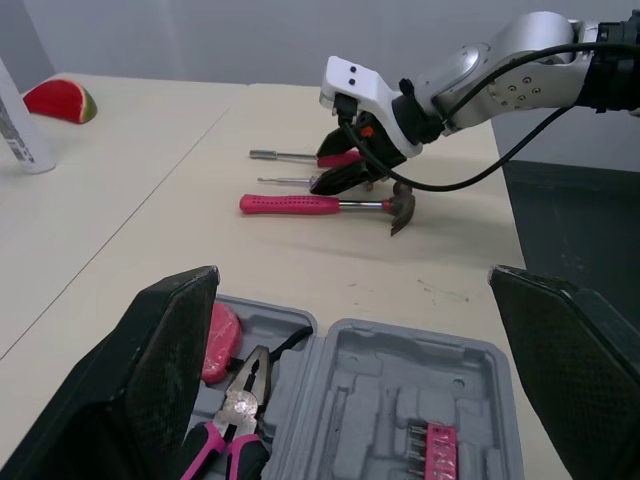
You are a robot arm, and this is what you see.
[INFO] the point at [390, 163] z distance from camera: 14.6 in
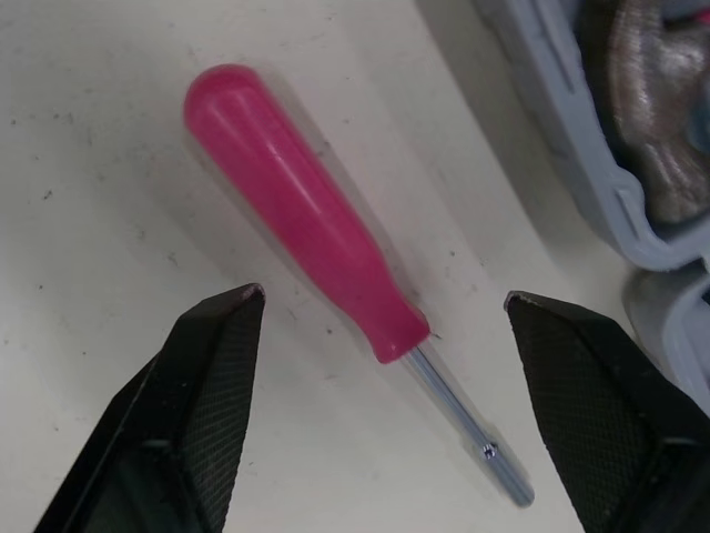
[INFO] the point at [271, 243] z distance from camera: 4.7 in
